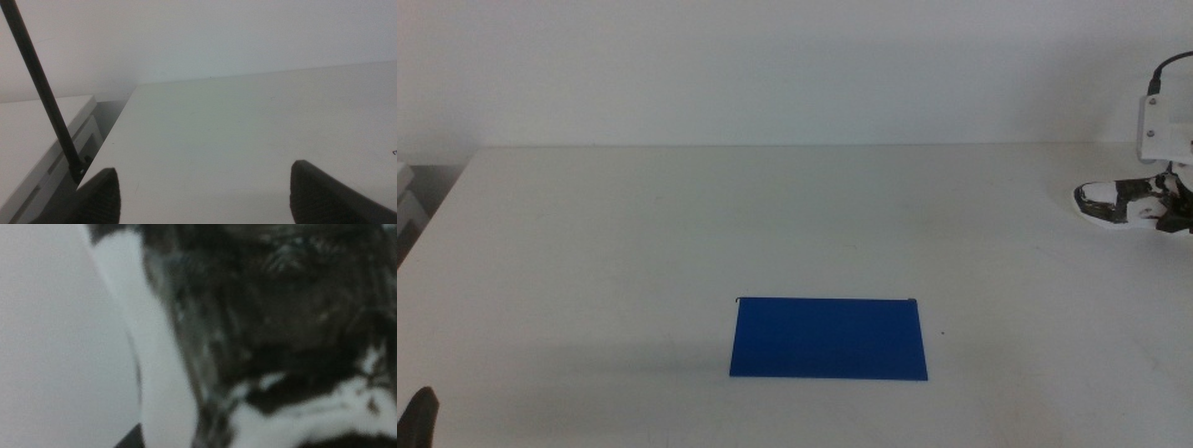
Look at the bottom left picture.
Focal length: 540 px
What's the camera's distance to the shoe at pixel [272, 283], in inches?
approx. 3.1 in
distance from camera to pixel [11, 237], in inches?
approx. 4.6 in
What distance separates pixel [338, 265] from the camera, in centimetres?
approx. 8.0 cm
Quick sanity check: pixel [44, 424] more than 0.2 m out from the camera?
no
